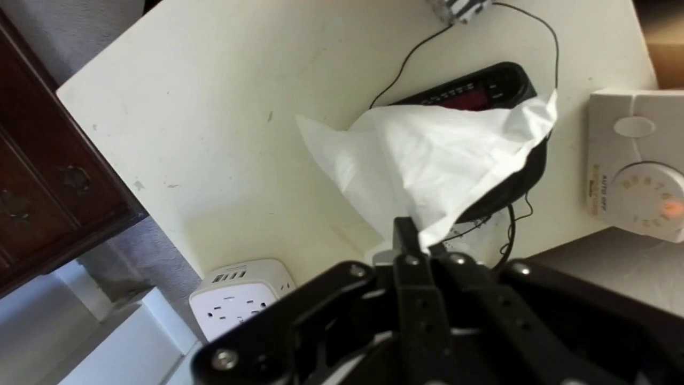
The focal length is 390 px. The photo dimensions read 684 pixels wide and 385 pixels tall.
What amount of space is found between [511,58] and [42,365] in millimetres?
1332

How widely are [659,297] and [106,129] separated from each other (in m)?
0.504

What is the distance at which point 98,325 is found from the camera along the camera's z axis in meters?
1.212

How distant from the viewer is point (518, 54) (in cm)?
29.7

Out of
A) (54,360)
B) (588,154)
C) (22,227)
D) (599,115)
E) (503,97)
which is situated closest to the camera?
(503,97)

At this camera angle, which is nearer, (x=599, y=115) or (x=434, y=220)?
(x=434, y=220)

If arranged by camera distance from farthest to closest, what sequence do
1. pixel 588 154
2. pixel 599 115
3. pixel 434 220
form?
pixel 588 154 > pixel 599 115 > pixel 434 220

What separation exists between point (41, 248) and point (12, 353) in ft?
1.418

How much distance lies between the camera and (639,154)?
0.278 metres

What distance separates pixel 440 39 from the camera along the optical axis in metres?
0.301

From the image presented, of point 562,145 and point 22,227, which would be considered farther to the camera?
point 22,227

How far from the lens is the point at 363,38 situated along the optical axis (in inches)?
12.19

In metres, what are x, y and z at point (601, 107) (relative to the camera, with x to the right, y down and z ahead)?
(0.192, -0.066, 0.294)

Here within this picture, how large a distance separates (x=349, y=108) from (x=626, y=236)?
0.274m

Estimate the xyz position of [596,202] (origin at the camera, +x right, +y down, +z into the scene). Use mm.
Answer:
(207, 6, 324)

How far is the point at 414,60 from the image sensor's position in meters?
0.309

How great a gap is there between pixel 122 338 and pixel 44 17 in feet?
2.878

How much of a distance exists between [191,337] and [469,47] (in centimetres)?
128.0

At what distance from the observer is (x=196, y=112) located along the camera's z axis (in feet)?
1.170

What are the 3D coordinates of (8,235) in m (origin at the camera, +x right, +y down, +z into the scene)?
(-0.661, 0.078, 0.771)

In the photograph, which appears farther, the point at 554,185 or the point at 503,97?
the point at 554,185

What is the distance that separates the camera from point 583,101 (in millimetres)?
308

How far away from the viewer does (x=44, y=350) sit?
3.529 feet
